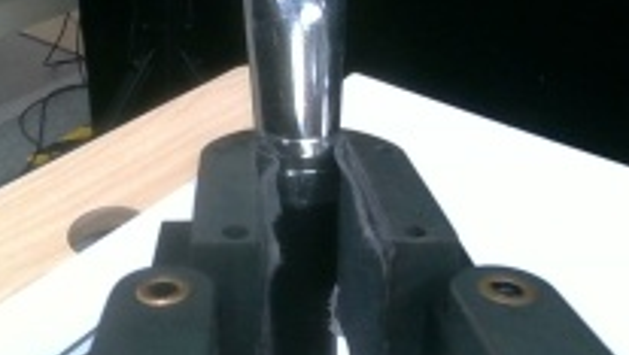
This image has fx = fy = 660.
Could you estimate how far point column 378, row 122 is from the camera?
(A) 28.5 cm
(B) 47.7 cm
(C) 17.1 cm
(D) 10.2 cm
B
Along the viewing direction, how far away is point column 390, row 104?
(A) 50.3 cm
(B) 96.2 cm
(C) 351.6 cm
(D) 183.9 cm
A
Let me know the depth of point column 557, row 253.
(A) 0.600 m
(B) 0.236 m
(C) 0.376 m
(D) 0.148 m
C
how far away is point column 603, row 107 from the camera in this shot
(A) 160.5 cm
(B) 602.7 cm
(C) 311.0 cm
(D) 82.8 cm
D
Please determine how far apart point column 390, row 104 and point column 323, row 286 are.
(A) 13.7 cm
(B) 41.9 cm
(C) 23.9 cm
B
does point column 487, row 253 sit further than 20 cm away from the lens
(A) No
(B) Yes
B
